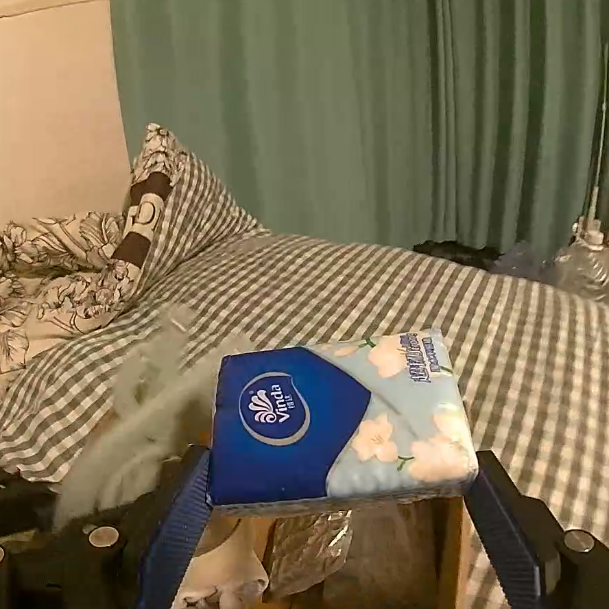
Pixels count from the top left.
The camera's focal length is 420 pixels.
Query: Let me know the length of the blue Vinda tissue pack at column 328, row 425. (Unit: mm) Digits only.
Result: 69
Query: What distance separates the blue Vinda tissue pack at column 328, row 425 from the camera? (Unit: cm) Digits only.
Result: 11.0
